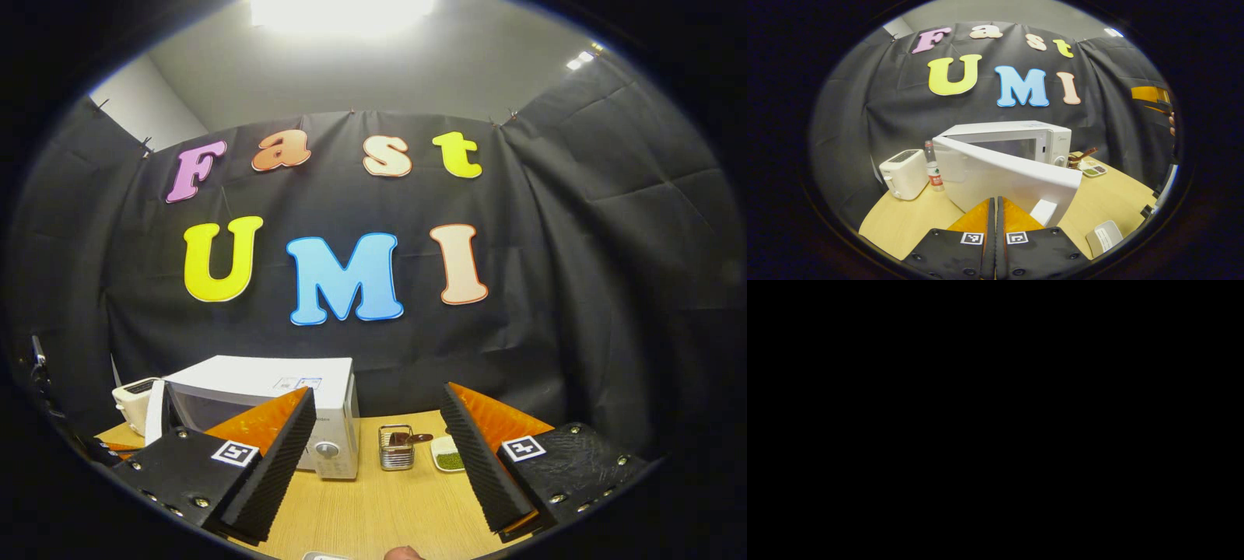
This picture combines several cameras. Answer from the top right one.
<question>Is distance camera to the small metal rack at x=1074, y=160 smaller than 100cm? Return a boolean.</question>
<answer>True</answer>
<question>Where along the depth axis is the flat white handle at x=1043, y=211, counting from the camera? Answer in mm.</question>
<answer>Approximately 102mm.</answer>
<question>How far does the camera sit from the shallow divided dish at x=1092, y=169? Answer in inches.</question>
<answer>Approximately 20.1in.</answer>
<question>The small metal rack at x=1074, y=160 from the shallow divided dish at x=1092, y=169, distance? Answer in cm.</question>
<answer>Approximately 19.7cm.</answer>
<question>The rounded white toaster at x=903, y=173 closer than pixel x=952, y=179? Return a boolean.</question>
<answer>False</answer>
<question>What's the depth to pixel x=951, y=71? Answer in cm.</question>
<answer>Approximately 61.2cm.</answer>
